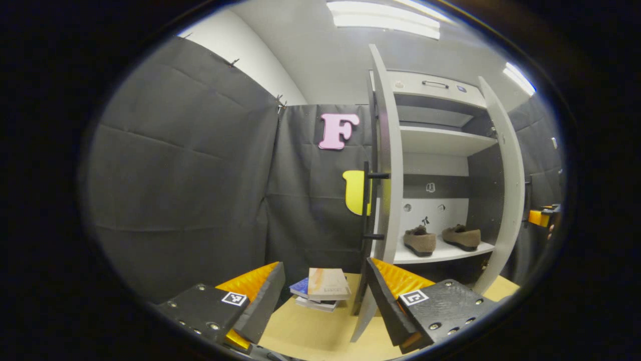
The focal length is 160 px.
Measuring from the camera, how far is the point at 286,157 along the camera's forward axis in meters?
1.186

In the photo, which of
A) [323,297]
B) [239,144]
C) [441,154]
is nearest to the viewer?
[323,297]

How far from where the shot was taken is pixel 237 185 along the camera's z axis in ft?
2.913

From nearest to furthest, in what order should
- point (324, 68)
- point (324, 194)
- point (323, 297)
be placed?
1. point (323, 297)
2. point (324, 194)
3. point (324, 68)

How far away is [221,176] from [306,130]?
772 millimetres

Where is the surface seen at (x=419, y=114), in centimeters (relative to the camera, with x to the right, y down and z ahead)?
(44.8, -35.8, 56.7)

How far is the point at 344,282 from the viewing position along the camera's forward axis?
2.147 ft

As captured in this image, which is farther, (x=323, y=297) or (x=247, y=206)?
(x=247, y=206)

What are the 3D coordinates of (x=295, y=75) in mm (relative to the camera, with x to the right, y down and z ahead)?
(-500, -2315, 2373)

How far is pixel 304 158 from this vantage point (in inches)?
46.60

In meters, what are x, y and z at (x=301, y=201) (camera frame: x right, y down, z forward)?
(-0.141, 0.147, 1.124)

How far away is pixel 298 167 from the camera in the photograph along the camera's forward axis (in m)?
1.171

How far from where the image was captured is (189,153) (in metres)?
0.592

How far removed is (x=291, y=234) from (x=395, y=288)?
109.5cm

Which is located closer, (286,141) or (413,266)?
(413,266)

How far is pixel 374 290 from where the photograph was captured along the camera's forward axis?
9.9 cm

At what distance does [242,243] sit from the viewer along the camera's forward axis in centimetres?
86.6

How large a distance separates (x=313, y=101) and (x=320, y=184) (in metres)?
2.976

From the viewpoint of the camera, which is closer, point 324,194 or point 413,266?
point 413,266

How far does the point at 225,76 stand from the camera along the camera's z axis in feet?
2.278

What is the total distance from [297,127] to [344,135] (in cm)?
39.2

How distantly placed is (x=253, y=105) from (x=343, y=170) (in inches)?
35.22

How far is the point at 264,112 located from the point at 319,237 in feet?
3.873
